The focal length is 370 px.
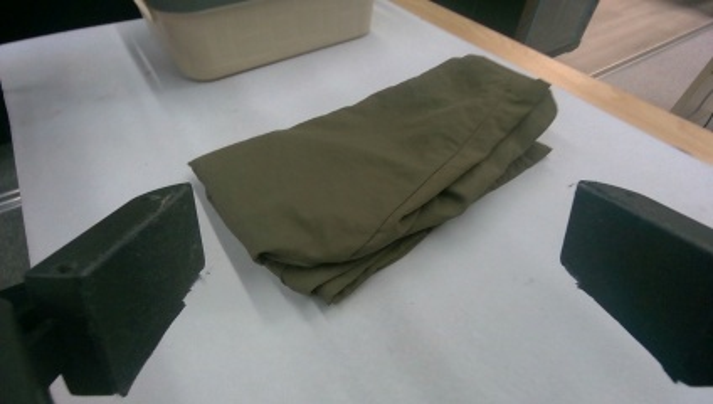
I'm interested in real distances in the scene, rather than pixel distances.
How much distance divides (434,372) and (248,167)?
0.185 m

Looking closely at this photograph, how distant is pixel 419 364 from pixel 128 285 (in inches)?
6.89

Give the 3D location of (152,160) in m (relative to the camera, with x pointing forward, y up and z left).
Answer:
(0.311, 0.035, 0.174)

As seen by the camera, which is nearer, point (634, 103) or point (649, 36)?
point (634, 103)

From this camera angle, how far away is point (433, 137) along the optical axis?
0.277 metres

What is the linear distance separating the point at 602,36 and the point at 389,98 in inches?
101.12

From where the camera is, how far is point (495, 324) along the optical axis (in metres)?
0.220

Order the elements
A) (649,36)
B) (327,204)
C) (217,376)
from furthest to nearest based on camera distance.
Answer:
1. (649,36)
2. (327,204)
3. (217,376)

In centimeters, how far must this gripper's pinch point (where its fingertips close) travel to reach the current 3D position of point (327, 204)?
12.7

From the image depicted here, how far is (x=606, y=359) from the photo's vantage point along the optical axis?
20.7cm

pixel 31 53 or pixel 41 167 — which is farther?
pixel 31 53

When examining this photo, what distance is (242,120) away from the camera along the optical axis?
1.157ft

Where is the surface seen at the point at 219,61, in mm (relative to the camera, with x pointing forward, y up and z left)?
(383, 147, 143)

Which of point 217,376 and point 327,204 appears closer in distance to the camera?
point 217,376

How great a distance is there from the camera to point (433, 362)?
0.669ft

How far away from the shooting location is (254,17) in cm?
37.3

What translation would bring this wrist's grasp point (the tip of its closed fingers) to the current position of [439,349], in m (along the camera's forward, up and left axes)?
(0.097, -0.078, -0.039)

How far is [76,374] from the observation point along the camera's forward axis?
6.0cm

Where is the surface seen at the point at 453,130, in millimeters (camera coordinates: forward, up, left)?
(275, 53, -73)

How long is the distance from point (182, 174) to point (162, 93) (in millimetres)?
133

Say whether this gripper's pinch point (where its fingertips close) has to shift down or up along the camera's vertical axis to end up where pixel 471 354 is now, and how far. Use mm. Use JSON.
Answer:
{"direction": "down", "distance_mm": 81}

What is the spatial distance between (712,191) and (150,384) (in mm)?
435

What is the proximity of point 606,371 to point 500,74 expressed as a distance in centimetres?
22.8

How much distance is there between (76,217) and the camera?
0.877 ft

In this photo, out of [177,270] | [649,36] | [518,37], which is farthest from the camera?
[649,36]

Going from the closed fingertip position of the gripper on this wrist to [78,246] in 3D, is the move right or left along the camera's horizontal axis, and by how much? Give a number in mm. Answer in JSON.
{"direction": "left", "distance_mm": 57}

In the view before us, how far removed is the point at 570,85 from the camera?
0.455 m
